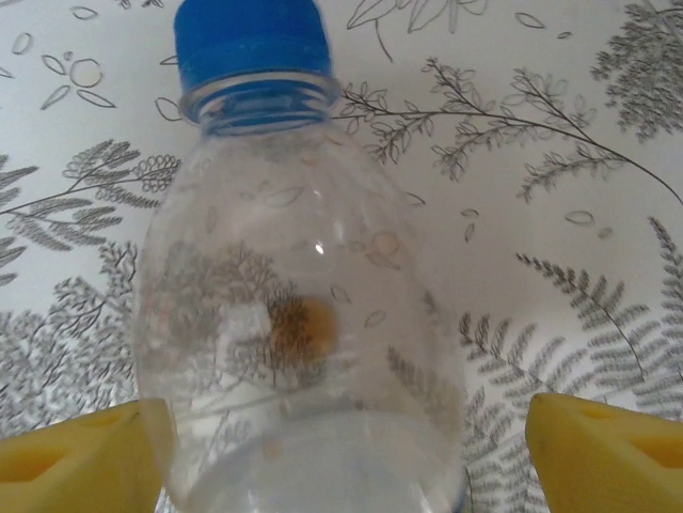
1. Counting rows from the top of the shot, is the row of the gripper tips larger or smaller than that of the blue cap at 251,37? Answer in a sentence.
The row number is larger for the gripper tips.
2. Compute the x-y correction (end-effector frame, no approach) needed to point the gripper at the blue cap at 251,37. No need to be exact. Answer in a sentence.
For the TCP to aim directly at the blue cap at 251,37, the required in-plane correction is 1 in left and 3 in up.
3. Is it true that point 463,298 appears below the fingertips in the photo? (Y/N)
N.
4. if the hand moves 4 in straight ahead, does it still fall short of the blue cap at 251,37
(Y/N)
N
